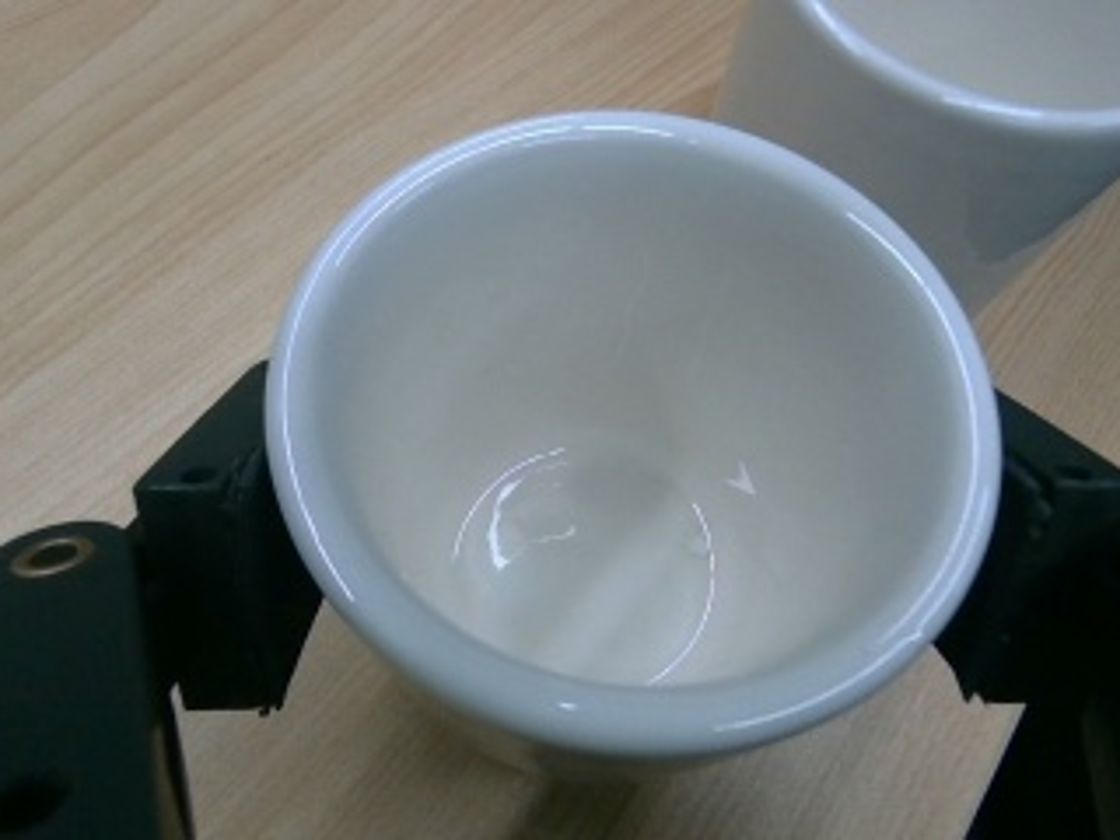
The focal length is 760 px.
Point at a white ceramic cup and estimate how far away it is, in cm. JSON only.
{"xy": [631, 407], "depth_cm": 12.3}
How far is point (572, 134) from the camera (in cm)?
9.2
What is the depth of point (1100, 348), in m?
0.17
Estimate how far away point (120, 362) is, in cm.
14.5
